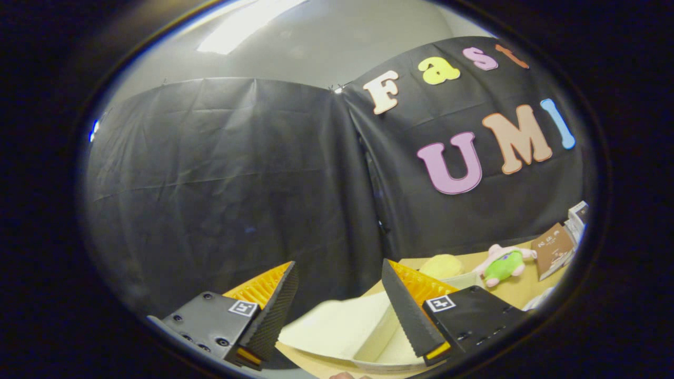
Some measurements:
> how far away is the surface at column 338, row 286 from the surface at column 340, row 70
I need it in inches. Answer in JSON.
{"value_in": 67.5}
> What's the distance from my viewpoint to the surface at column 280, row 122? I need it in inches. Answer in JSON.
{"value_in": 31.2}
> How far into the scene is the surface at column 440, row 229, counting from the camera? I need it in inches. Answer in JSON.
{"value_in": 32.4}
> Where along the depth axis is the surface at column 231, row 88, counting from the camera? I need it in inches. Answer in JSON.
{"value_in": 24.8}
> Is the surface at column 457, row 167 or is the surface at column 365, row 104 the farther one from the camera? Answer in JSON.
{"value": "surface at column 365, row 104"}
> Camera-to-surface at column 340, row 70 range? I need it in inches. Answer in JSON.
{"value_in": 41.6}
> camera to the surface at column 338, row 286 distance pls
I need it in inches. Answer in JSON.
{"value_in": 28.0}
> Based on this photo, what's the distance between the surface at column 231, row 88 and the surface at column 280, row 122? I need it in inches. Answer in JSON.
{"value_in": 16.5}
